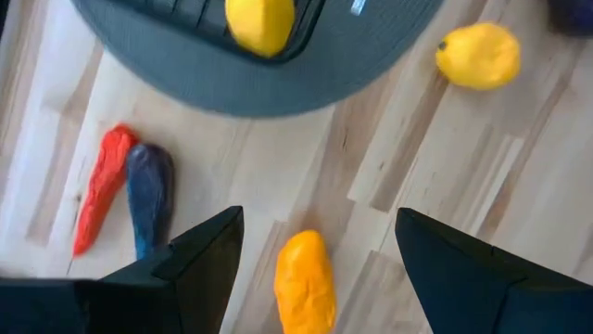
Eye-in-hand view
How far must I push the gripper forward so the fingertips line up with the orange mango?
11.1 centimeters.
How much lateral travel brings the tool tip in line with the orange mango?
Left by 0.4 centimeters.
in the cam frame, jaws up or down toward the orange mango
Down.
